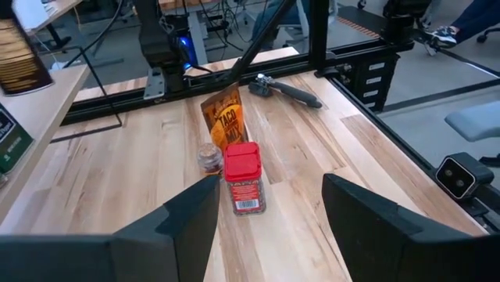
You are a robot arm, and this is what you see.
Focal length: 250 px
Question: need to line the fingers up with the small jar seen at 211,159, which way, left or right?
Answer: Left.

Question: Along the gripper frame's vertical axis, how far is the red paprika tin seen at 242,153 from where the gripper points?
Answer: Down 2.9 inches.

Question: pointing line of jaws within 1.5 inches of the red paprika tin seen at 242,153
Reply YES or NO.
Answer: NO.

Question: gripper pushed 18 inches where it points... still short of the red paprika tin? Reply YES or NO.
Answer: NO.

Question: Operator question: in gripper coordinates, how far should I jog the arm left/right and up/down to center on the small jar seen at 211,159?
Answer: Left 2.8 inches, down 3.8 inches.

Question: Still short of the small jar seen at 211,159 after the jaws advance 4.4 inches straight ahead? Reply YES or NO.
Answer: YES.

